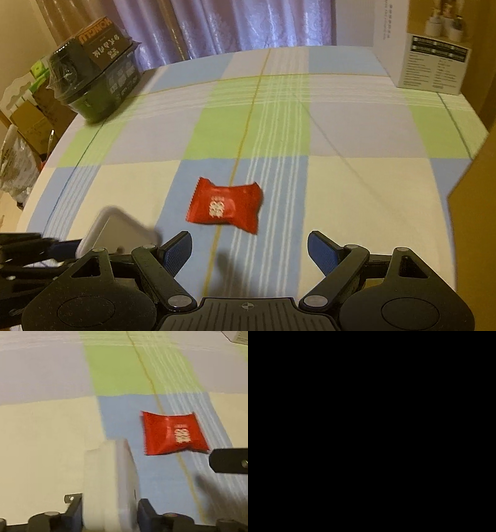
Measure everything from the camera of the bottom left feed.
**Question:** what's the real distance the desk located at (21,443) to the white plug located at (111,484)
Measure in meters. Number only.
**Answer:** 0.117

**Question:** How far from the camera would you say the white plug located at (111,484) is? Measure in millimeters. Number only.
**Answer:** 134

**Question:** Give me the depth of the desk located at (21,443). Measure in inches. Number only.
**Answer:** 8.4

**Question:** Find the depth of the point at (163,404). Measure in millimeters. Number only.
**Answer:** 286

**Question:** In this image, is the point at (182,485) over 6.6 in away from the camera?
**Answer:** yes

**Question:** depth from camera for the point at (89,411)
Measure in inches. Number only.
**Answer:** 10.0

